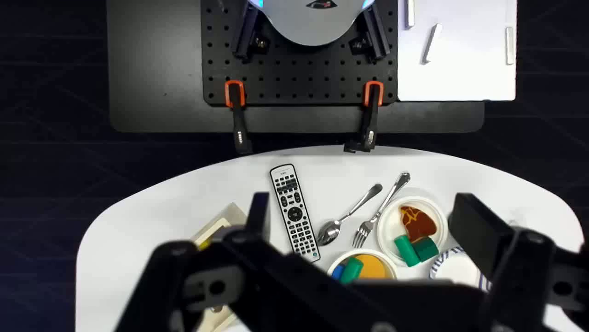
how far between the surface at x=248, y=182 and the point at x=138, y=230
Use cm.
23.5 centimetres.

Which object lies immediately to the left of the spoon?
A remote control

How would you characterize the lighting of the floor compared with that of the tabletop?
The floor is very dark, whereas the tabletop is brightly lit.

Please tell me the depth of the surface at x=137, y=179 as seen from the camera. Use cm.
143.5 centimetres.

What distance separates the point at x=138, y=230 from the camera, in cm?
66.6 centimetres.

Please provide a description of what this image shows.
An overhead view shows a white table holding a remote control, a spoon, a fork and dishes with colorful items, with dark gripper parts in the foreground and a black perforated plate clamped to a dark surface above.

